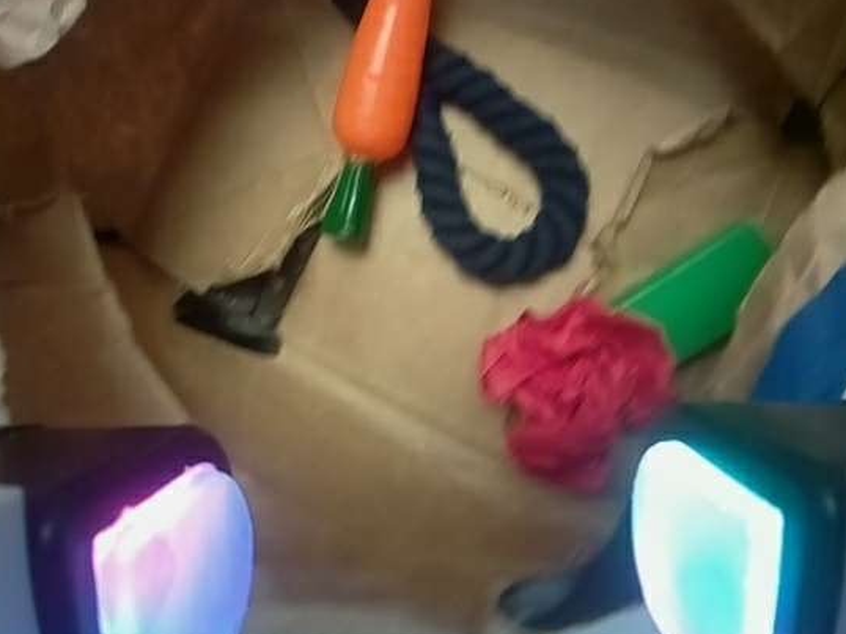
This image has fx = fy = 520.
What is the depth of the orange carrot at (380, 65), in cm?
19.4
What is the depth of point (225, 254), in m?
0.23
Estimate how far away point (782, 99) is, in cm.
18.3
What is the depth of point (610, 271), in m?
0.20
